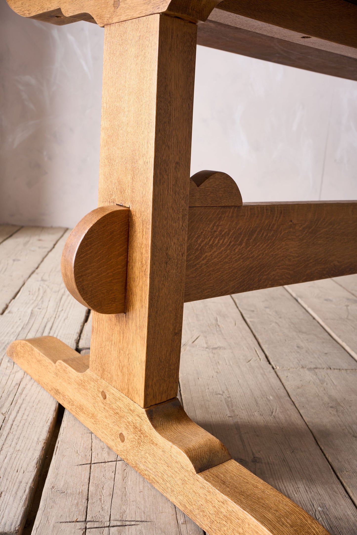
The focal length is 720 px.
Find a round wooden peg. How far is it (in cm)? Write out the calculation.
Pixel: (98, 259)
Endpoints: (94, 310), (103, 206)
Size in pixels = sqrt((103 - 94)**2 + (310 - 206)**2) = 104 px
True size ~ 13.5 cm
Distance = focal length * true size / size in pixels = 720 * 13.5 / 104 = 93.5 cm
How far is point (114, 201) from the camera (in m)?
0.968
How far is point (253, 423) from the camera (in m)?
1.122
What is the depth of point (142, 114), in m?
0.898
